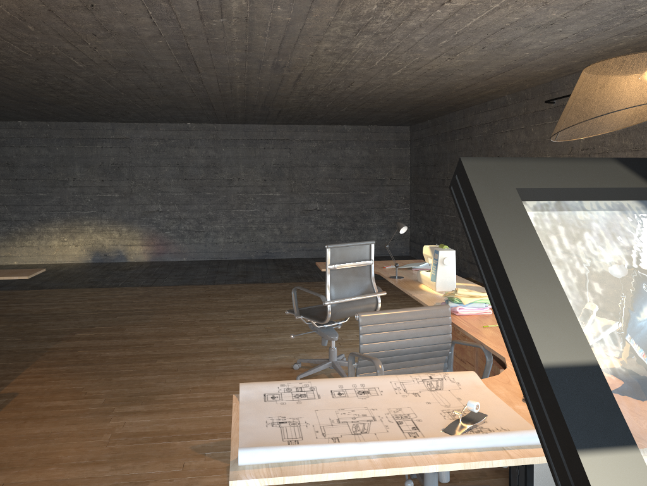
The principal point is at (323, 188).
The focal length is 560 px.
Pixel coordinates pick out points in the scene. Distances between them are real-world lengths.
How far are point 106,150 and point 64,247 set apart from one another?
193cm

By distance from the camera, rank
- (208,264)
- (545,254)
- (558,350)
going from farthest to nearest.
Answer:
1. (208,264)
2. (545,254)
3. (558,350)

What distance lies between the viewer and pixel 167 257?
10542 mm

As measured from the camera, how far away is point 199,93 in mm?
6852

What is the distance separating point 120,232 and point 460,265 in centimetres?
618

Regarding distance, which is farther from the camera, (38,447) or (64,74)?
(64,74)

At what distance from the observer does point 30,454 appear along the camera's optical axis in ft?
9.74

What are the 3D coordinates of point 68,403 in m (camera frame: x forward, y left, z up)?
(3.64, 1.66, -1.40)

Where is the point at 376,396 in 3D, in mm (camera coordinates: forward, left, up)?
(1854, -177, -689)

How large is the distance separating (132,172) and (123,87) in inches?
171

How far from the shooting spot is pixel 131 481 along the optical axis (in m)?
2.69

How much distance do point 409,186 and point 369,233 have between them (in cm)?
124

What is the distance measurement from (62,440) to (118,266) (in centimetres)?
709

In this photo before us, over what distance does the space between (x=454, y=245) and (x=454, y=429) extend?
7.43 metres

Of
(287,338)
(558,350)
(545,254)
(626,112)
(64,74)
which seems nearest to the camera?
(558,350)

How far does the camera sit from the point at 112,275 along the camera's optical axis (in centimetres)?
896

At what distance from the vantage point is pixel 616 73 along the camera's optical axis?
1831 mm

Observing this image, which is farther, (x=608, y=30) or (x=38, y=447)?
(x=608, y=30)

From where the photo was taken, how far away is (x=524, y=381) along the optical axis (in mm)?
199

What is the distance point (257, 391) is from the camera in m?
1.87

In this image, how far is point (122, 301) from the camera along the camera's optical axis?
6684mm

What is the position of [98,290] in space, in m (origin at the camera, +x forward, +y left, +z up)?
(7.37, 2.97, -1.34)

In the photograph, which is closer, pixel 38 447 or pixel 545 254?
pixel 545 254
